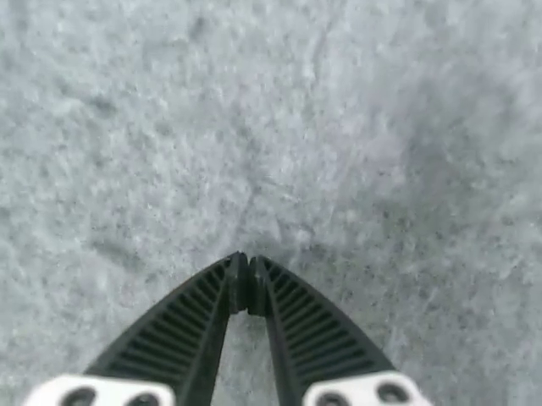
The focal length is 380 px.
(1) Estimate the distance from the camera to the spot at column 155, row 111. I need it in cm. Round it.
Solution: 14 centimetres
(2) Estimate the distance from the camera to the spot at column 444, row 46. I need it in cm. Round it.
Solution: 15 centimetres
(3) Estimate the distance from the camera to the spot at column 168, row 62. I need it in cm. Round it.
Solution: 14 centimetres
(4) Estimate the distance from the camera to the spot at column 280, row 304. I need it in cm. Round it.
Solution: 11 centimetres
